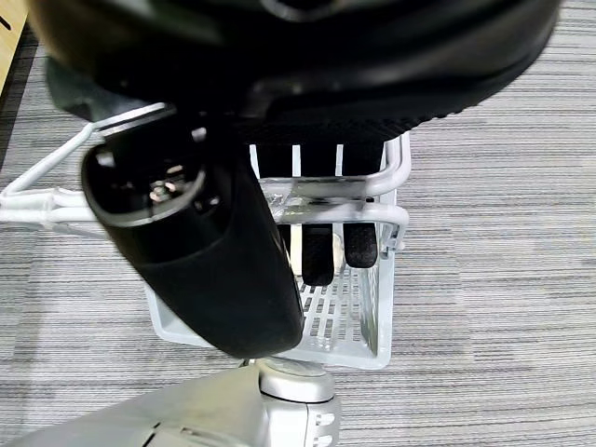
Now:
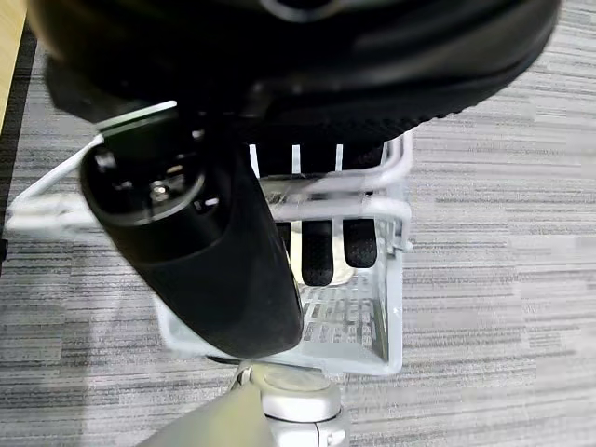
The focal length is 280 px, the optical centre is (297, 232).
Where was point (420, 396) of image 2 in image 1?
[344, 408]
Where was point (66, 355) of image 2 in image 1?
[20, 352]
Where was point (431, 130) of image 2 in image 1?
hidden
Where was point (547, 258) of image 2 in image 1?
[497, 265]
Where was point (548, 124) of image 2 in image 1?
[504, 124]
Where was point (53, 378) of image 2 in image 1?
[5, 372]
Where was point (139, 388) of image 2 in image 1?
[73, 386]
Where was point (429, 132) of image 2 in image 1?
hidden
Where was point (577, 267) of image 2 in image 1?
[536, 275]
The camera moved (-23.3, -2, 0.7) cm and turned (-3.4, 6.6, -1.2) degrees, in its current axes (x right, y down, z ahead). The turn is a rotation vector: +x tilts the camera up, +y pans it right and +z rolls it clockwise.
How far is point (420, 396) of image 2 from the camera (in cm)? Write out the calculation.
In image 1: (344, 408)
Lens distortion: small
Without the rotation = (344, 408) rotated by (3.4, -6.6, 1.2) degrees = (307, 384)
Shift in x = 307 - 420 = -113 px
Pixels from centre = 307 - 297 = 10 px
Depth = (focal length * move right - pixels from centre * move ahead) / shift = (280 * (-23.3) - 10 * 0.7) / (-113) = (-6524 - 7) / (-113) = -6531 / (-113) = 57.8 cm
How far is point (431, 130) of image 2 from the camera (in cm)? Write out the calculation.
In image 1: hidden, so can't triangulate
Depth by eye ≈ 72.1 cm
